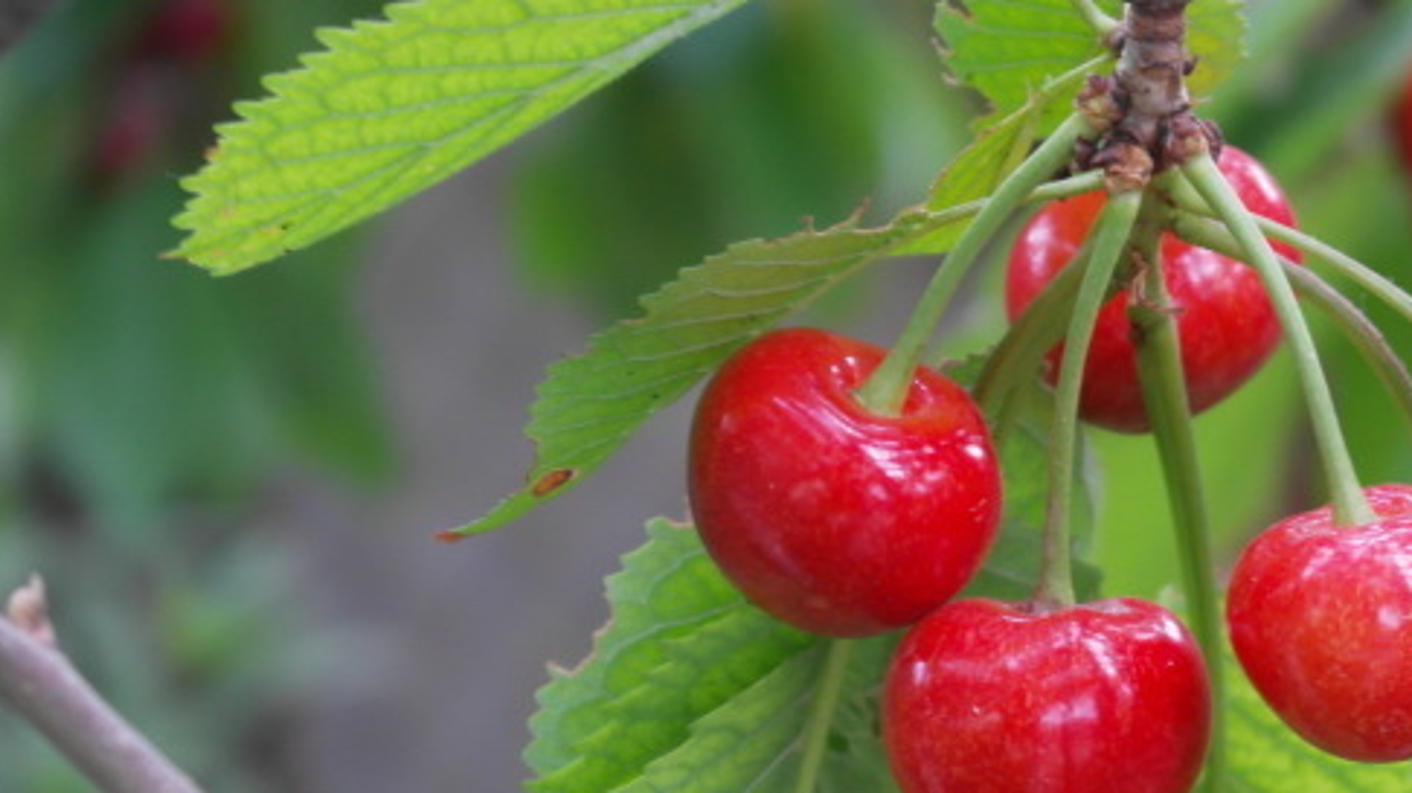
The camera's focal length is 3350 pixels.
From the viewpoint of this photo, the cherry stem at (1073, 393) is 21.0 centimetres away.
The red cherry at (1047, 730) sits 20.7 centimetres from the camera.
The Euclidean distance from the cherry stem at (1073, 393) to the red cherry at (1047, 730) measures 2.1 centimetres.
